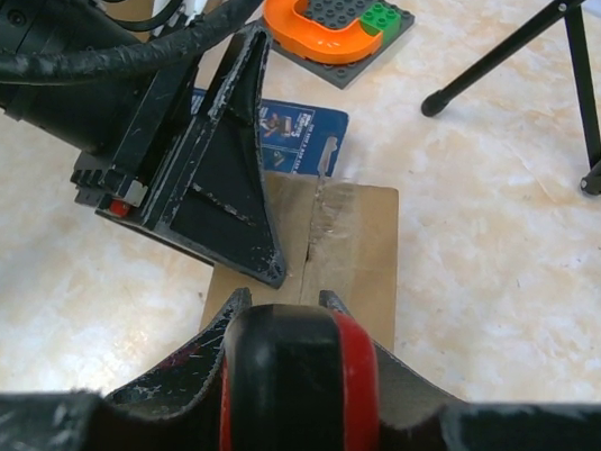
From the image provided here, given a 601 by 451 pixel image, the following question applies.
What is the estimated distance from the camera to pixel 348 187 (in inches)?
10.95

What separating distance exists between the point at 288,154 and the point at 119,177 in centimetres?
21.9

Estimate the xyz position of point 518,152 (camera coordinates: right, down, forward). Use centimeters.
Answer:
(19.7, -6.6, 43.9)

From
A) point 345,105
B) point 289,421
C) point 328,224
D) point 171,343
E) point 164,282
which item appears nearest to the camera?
point 289,421

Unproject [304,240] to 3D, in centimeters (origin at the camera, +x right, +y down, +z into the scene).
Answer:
(0.2, 0.8, 26.1)

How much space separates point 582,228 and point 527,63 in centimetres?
19.3

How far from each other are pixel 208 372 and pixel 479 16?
55.5 cm

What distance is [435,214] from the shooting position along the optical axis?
40.8 cm

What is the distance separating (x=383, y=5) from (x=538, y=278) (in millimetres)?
328

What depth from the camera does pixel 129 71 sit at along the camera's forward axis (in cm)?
14.3

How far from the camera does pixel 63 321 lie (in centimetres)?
36.7

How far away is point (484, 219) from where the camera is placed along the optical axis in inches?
15.94

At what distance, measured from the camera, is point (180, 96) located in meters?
0.210

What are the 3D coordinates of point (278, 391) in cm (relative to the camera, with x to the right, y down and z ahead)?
(-0.3, 2.4, 7.1)

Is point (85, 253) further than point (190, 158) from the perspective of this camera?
Yes

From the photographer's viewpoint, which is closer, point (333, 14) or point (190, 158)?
point (190, 158)

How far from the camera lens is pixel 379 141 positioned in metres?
0.447

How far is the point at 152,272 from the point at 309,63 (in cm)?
25.8

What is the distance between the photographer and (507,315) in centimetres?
36.3

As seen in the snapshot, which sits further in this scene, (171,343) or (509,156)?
(509,156)

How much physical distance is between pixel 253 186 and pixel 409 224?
0.208 m

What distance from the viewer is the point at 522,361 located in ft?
1.135

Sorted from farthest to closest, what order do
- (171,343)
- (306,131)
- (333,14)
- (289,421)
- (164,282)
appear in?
(333,14)
(306,131)
(164,282)
(171,343)
(289,421)
